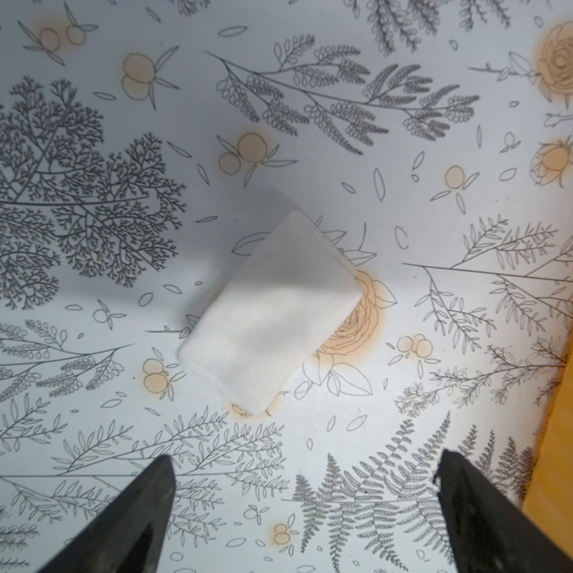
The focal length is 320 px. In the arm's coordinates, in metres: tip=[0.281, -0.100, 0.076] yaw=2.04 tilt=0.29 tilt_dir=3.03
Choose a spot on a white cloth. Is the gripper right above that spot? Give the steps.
White cloth: at (273, 318)
Where the gripper would land: (284, 372)
Gap right in the image: about -0.004 m
Gap up in the image: about 0.025 m
Image right, in the arm's axes = (cos(yaw), sin(yaw)) = (cos(2.04), sin(2.04)) = (-0.452, 0.892)
Image up, in the arm's axes = (-sin(yaw), cos(yaw)) = (-0.892, -0.452)
Move = gap right * image right + gap up * image up = -0.004 * (-0.452, 0.892) + 0.025 * (-0.892, -0.452) = (-0.020, -0.015) m
Target = tip + move = (0.281, -0.100) + (-0.020, -0.015) = (0.261, -0.115) m
Length of the move = sqrt((-0.020)^2 + (-0.015)^2) = 0.025 m
Lined up (within 0.02 m)? 0.025 >= 0.02, so no
